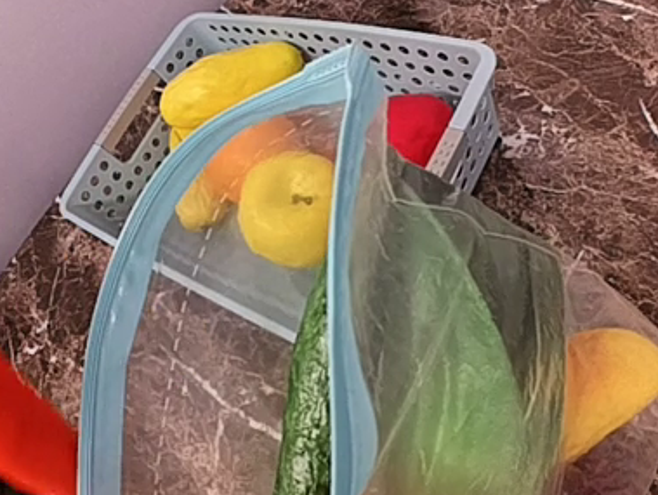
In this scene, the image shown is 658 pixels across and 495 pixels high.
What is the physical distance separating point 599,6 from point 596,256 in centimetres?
22.0

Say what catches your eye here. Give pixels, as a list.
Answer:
- zipper (339, 296)

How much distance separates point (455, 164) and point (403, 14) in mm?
235

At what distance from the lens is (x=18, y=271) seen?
581mm

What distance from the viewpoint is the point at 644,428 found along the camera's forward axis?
282 mm

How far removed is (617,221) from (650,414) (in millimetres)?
122

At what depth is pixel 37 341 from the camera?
0.519 m

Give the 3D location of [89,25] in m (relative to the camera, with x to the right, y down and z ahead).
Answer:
(-0.259, -0.242, 0.581)

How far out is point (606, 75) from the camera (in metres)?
0.388

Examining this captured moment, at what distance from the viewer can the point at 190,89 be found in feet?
1.429

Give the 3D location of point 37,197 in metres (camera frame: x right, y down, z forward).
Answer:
(-0.338, -0.060, 0.633)

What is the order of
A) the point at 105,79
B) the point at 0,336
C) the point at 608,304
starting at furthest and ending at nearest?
the point at 105,79 → the point at 0,336 → the point at 608,304

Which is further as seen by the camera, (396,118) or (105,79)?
(105,79)

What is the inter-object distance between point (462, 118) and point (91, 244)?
38.2 centimetres

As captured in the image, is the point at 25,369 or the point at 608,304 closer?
the point at 608,304

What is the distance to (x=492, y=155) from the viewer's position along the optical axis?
40.1cm

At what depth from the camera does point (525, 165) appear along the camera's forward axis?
1.268 ft

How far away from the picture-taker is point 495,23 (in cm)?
45.3
